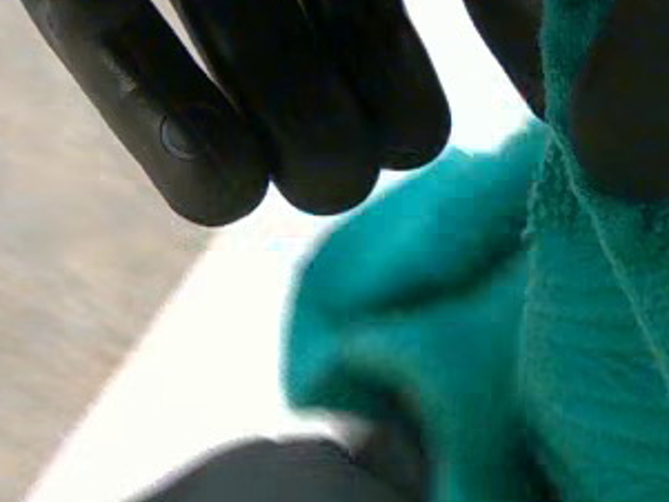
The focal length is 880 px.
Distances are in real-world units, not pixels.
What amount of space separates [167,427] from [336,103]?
410 millimetres

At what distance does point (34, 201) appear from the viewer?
556 mm

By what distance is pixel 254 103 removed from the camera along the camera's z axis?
5.19 inches

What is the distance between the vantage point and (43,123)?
0.546m

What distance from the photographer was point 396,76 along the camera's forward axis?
0.140m

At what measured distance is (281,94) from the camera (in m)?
0.131

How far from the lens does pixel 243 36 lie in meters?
0.131

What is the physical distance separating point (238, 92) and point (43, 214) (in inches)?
18.03

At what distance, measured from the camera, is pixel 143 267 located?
1.932 ft

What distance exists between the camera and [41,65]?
0.538 meters

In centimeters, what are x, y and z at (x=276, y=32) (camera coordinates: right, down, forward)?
(-0.8, -3.3, 13.1)

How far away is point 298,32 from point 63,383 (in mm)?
501

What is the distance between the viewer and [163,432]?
1.685ft

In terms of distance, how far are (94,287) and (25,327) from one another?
0.048m

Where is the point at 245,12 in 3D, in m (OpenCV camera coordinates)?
(-0.013, -0.036, 0.130)

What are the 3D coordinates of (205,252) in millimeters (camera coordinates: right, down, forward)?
(-85, 0, 598)
